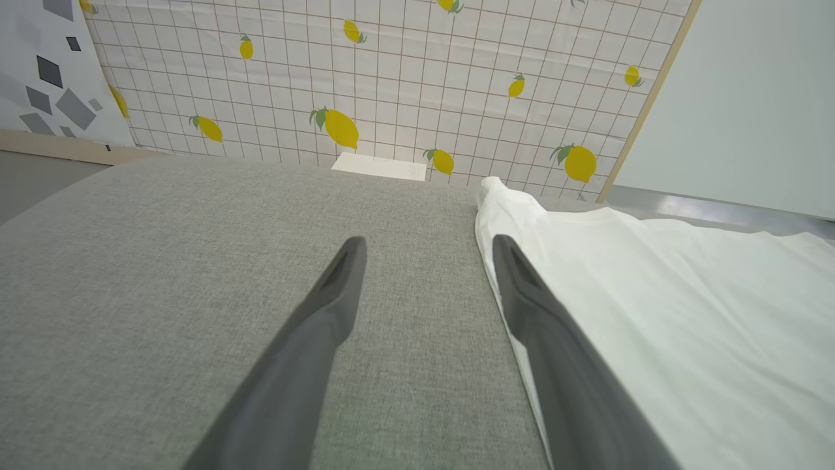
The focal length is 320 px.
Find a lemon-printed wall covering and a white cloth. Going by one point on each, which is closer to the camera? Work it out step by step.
Lemon-printed wall covering: at (483, 89), depth: about 67.5 cm
White cloth: at (700, 304), depth: about 18.9 cm
Compare the depths: 18.9 < 67.5
Answer: white cloth
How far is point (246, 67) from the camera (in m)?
0.689
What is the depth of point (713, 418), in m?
0.133
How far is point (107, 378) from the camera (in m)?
0.128
